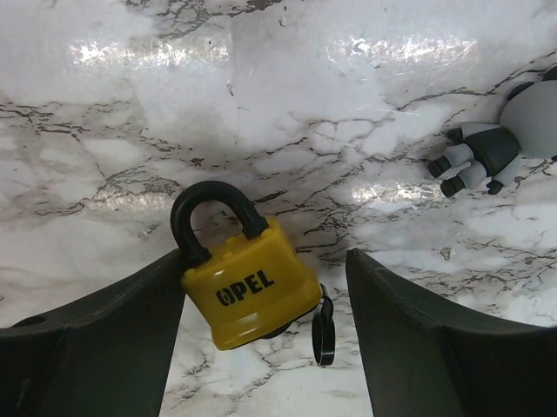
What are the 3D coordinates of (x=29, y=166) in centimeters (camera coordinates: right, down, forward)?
(-10.0, -1.8, 13.4)

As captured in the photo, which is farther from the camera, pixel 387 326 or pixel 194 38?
pixel 194 38

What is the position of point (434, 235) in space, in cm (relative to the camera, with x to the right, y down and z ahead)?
(6.9, 1.0, 15.3)

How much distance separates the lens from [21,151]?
0.432 feet

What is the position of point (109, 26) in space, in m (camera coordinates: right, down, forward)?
(-0.059, -0.064, 0.116)

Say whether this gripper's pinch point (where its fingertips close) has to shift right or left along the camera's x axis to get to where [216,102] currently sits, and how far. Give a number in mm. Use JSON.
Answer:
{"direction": "left", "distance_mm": 18}

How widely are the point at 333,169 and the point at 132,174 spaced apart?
81 mm

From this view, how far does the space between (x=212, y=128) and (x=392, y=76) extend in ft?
0.229

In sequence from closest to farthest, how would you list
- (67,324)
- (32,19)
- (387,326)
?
(67,324)
(387,326)
(32,19)

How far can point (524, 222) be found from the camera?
0.497ft

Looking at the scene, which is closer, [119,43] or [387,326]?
[387,326]

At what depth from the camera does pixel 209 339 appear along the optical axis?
172mm

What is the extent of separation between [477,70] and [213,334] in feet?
0.468

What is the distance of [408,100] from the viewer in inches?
5.07

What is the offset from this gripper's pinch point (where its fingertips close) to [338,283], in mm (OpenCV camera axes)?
(34, 15, 12)

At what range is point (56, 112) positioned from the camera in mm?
126

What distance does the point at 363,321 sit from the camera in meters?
0.117

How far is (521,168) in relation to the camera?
141 mm

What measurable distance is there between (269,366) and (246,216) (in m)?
0.095

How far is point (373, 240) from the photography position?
15.3 cm

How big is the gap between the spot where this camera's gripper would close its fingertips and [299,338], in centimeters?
5.4

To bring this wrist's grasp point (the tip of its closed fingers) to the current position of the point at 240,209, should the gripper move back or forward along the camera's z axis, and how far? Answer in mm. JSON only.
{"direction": "back", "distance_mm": 18}

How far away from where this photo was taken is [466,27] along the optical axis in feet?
0.392

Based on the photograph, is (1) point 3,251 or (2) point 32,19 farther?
(1) point 3,251

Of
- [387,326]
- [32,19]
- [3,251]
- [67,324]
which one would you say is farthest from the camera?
[3,251]

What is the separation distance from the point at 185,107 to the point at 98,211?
0.059 metres

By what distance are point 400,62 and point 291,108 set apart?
0.043 meters
